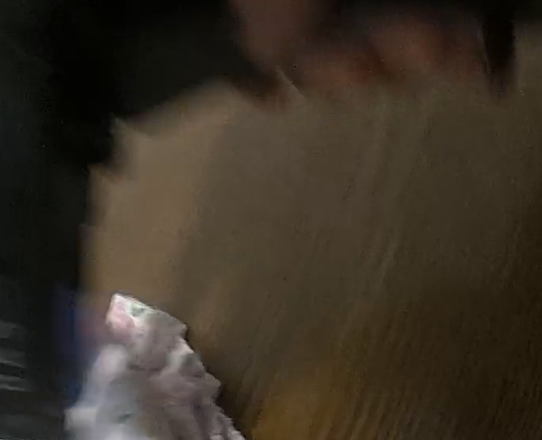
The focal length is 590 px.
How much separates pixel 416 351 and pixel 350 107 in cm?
12.9

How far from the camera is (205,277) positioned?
28.2 centimetres

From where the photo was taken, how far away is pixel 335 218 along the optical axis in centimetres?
23.4

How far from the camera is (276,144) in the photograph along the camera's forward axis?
0.298m

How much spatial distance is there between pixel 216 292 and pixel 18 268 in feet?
0.592

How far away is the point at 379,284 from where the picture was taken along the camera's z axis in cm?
19.8

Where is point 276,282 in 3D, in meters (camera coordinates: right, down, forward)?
(0.002, 0.025, 0.239)

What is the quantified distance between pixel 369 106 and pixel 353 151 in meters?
0.024

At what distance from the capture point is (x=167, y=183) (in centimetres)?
37.6

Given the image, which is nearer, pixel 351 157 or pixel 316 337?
pixel 316 337

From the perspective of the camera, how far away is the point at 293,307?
223 mm

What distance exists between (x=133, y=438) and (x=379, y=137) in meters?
0.153

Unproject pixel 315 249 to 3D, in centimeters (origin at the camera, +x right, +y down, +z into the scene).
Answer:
(1.7, 1.1, 23.2)

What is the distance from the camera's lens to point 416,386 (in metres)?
0.165

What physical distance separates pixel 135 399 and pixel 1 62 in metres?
0.112

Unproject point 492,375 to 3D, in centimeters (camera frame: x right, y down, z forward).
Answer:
(6.1, 3.8, 15.0)

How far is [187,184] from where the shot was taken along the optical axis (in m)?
0.352

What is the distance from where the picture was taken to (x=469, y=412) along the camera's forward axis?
14.8 cm

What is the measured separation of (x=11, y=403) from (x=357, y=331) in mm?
120
